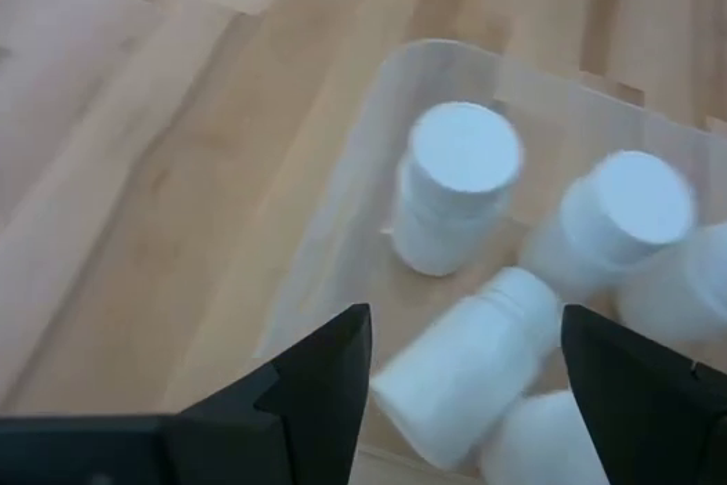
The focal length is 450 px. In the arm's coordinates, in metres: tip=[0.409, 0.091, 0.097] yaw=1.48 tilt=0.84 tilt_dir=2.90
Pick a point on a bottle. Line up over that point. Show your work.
Bottle: at (458, 373)
Where the gripper would land: (436, 364)
Offset right in the image ≈ 0.007 m
Offset up in the image ≈ -0.003 m
Image right, in the arm's axes = (cos(yaw), sin(yaw)) = (cos(1.48), sin(1.48)) = (0.091, 0.996)
Image up, in the arm's axes = (-sin(yaw), cos(yaw)) = (-0.996, 0.091)
Move = offset right × image right + offset up × image up = 0.007 × (0.091, 0.996) + (-0.003) × (-0.996, 0.091) = (0.004, 0.007) m
Goal = tip + move = (0.409, 0.091) + (0.004, 0.007) = (0.413, 0.098) m
Distance to move = √(0.004² + 0.007²) = 0.008 m
Lined up before the move (within 0.02 m)? 0.008 < 0.02, so yes
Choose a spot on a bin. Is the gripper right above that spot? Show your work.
Bin: at (340, 230)
Where the gripper would land: (436, 364)
Offset right in the image ≈ -0.038 m
Offset up in the image ≈ 0.069 m
Image right, in the arm's axes = (cos(yaw), sin(yaw)) = (cos(1.48), sin(1.48)) = (0.091, 0.996)
Image up, in the arm's axes = (-sin(yaw), cos(yaw)) = (-0.996, 0.091)
Move = offset right × image right + offset up × image up = -0.038 × (0.091, 0.996) + 0.069 × (-0.996, 0.091) = (-0.072, -0.032) m
Goal = tip + move = (0.409, 0.091) + (-0.072, -0.032) = (0.337, 0.059) m
Distance to move = √((-0.072)² + (-0.032)²) = 0.079 m
Lined up (within 0.02 m)? 0.079 ≥ 0.02, so no
